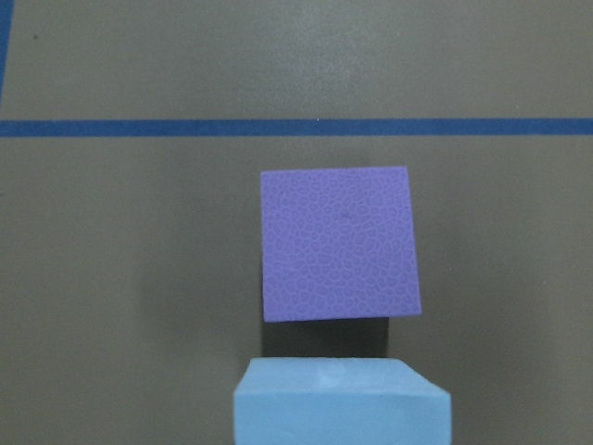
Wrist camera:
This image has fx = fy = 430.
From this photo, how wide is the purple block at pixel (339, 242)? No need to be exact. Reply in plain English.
Looks like 60 mm.
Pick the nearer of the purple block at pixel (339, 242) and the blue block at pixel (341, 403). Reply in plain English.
The blue block is the nearer one.
